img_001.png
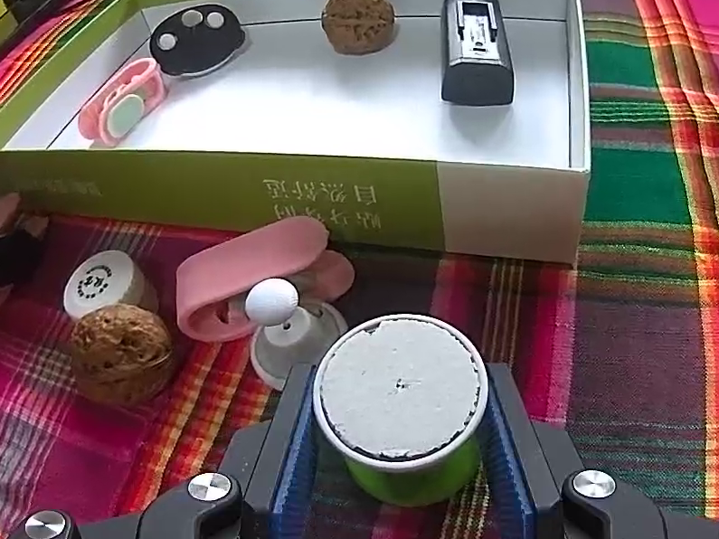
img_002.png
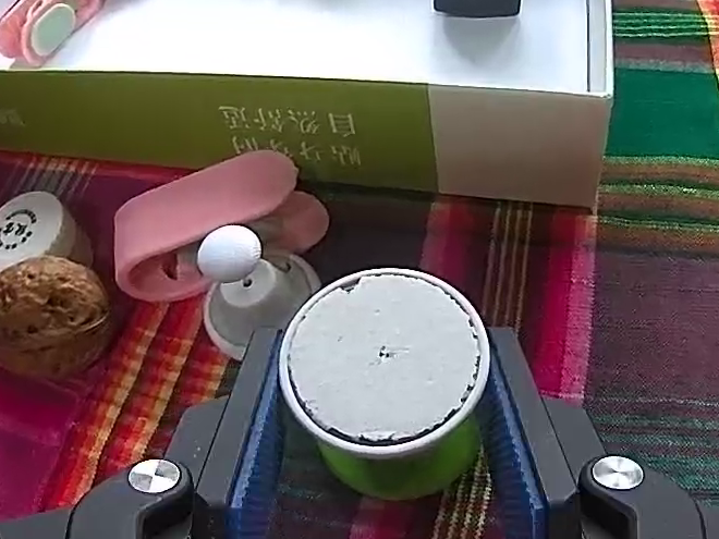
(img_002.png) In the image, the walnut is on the left.
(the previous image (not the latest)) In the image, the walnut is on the left.
